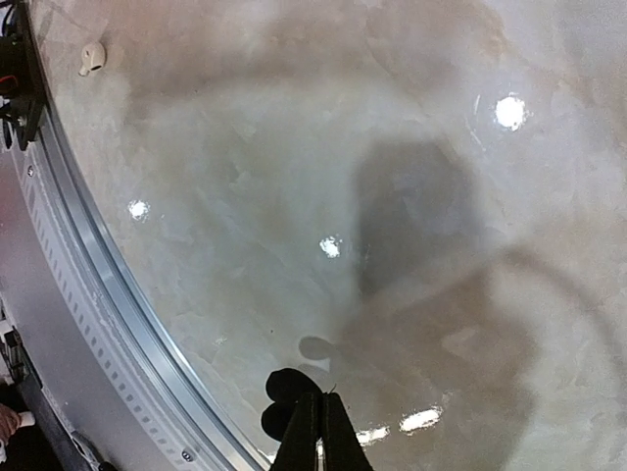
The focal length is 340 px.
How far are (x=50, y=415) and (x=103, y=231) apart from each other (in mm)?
711

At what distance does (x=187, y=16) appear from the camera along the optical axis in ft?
0.410

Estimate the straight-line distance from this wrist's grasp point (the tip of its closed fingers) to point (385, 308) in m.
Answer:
0.042

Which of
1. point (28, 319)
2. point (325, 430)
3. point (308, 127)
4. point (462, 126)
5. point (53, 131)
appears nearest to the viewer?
point (325, 430)

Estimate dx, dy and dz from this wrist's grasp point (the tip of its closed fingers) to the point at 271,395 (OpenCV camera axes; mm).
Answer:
(-15, 0, 6)

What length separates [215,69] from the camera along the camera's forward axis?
0.124 m

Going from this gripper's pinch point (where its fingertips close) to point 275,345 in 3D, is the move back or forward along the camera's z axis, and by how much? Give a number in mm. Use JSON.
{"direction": "forward", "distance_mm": 47}

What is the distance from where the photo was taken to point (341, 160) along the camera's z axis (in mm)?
111

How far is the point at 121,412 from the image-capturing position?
24.3cm

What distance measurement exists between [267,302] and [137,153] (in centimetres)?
10.3

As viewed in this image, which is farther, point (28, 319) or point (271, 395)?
point (28, 319)

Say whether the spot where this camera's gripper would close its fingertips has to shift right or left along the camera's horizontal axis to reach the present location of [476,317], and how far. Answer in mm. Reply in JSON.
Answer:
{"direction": "right", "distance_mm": 53}

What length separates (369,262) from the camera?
0.114m

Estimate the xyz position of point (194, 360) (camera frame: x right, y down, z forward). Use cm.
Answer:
(-6.7, 7.1, 16.9)

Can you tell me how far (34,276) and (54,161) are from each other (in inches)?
6.50

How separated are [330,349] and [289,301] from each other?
0.026 meters

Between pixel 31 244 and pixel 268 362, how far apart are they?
0.304 meters

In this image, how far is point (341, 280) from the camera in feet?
0.394

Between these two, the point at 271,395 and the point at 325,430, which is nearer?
the point at 325,430

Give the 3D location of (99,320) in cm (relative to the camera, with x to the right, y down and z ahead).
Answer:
(-16.4, 6.6, 21.2)

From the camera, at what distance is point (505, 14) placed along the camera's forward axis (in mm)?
76

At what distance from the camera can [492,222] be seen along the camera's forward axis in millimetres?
94

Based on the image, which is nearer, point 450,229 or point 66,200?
point 450,229

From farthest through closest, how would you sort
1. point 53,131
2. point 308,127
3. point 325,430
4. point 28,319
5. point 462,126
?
point 28,319 → point 53,131 → point 308,127 → point 462,126 → point 325,430

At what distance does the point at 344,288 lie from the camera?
0.120 m

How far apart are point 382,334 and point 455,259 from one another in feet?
0.127

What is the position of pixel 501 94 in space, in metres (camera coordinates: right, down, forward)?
(0.056, -0.042, 0.084)
